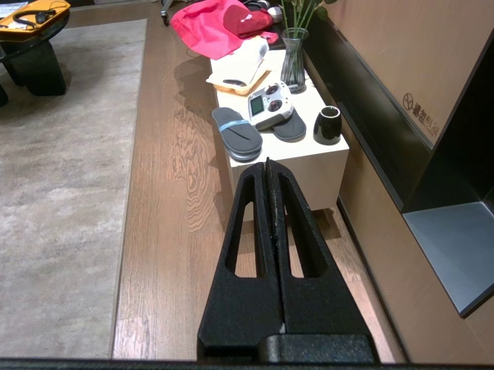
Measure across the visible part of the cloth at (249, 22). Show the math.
Actual size ≈ 22.9 cm
Endpoints: (223, 19), (270, 26)
Apparent size = √((270 − 223)² + (26 − 19)²) = 48 px
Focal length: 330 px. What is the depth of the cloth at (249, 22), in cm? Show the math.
Distance = focal length × actual size / apparent size = 330 × 22.9 / 48 = 157.4 cm
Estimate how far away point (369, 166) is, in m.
1.065
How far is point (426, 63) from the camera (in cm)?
74.4
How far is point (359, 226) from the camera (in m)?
1.186
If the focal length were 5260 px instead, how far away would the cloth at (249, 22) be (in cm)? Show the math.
Distance = focal length × actual size / apparent size = 5260 × 22.9 / 48 = 2509.5 cm
